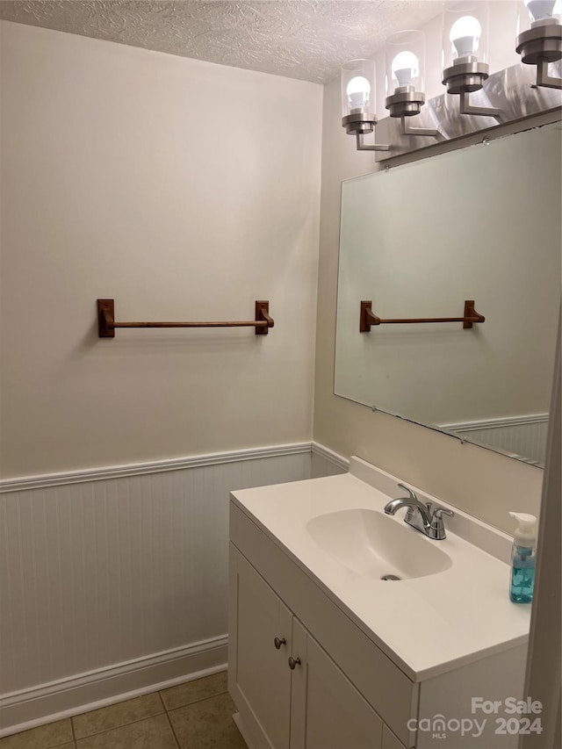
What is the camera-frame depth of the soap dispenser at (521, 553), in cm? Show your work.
Opposite edges: (524, 512), (523, 604)
Actual size parallel to the image plane ≈ 19.4 cm
Size in the image = √((524 − 523)² + (604 − 512)²) = 92 px
Focal length ≈ 570 px
Distance from the camera = focal length × actual size / size in the image = 570 × 19.4 / 92 = 120.2 cm
